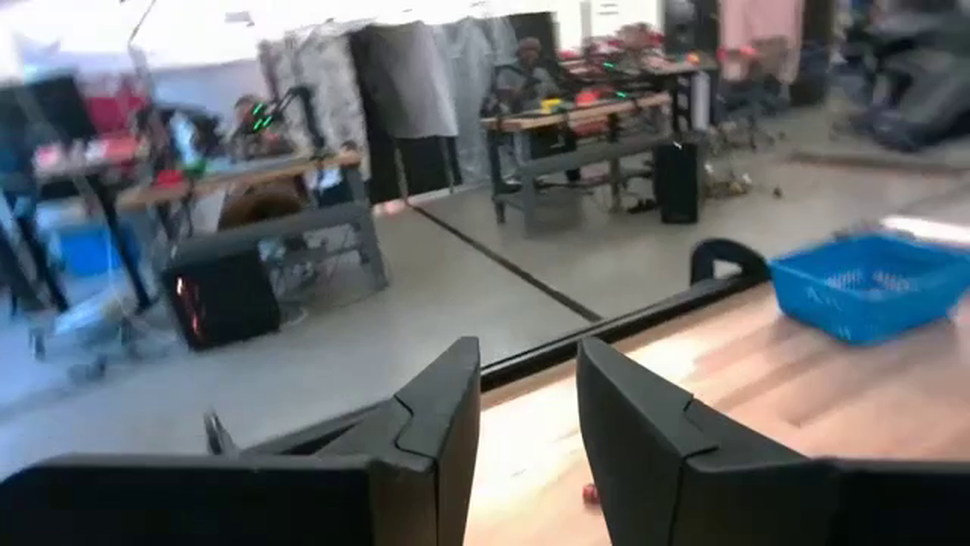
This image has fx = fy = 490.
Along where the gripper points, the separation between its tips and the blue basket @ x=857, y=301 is 300mm.
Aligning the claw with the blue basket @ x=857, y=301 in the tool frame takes 314mm to the right and 111mm down.
